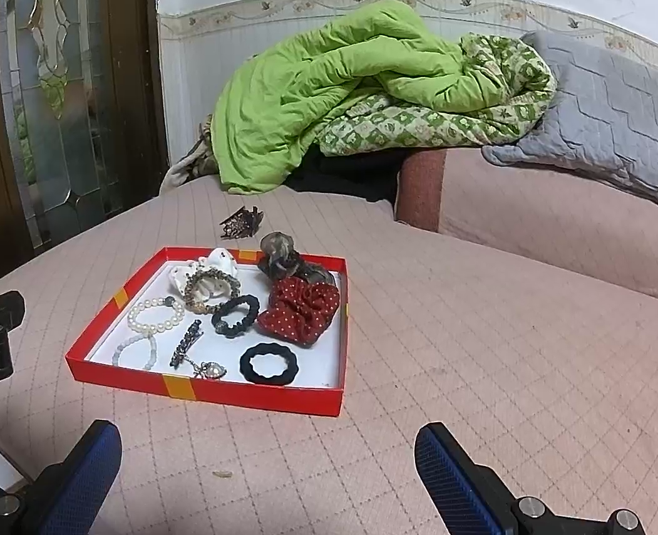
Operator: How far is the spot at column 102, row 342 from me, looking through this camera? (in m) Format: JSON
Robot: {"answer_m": 0.360}
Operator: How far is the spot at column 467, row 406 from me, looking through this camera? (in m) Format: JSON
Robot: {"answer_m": 0.334}
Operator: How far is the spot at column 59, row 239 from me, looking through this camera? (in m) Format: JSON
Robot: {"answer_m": 0.930}
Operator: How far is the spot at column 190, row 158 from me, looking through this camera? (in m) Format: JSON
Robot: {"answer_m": 0.954}
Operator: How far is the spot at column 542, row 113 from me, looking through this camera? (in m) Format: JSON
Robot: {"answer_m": 0.672}
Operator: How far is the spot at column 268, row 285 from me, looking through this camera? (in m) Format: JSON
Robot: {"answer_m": 0.496}
